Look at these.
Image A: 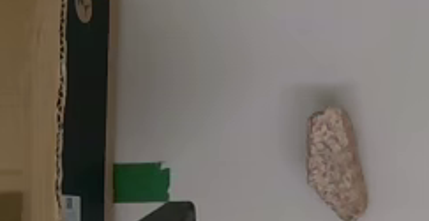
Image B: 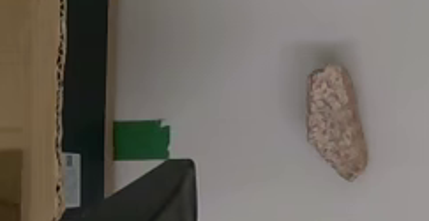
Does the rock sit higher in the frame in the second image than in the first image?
yes
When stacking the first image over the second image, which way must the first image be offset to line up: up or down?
up
